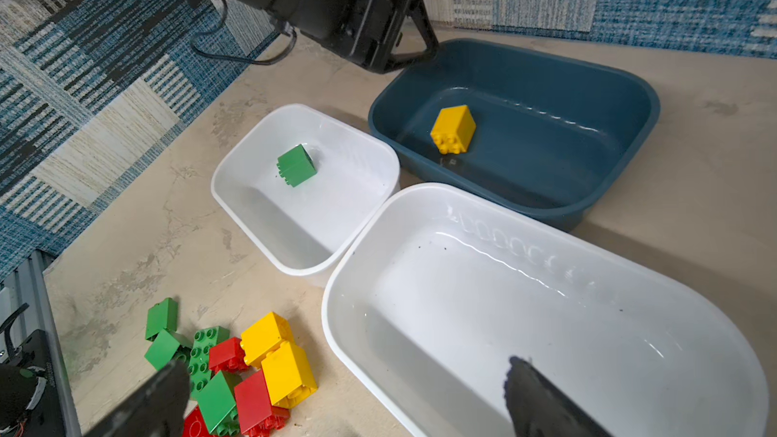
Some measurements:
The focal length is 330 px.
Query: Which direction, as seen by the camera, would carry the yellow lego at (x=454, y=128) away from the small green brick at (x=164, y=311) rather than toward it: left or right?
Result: right
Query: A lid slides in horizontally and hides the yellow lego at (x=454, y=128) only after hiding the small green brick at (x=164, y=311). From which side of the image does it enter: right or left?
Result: left
